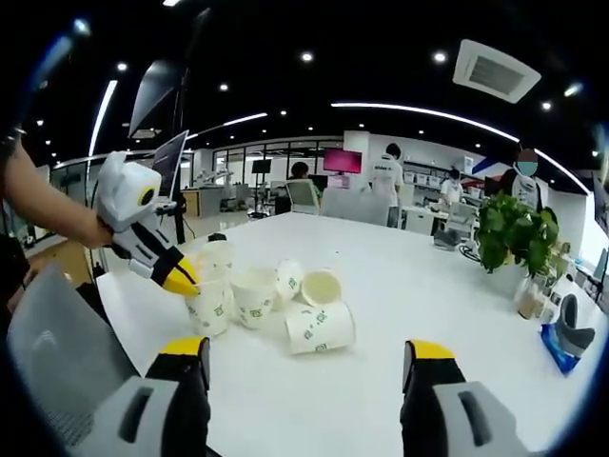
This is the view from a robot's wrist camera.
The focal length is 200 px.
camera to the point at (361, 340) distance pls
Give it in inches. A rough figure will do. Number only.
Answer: 11
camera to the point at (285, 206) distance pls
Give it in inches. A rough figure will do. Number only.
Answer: 164
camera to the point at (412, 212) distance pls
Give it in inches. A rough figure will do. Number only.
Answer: 98
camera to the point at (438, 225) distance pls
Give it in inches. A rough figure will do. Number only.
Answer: 95
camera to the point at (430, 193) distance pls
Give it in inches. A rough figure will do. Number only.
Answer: 158
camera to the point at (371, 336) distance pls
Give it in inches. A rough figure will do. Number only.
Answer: 11
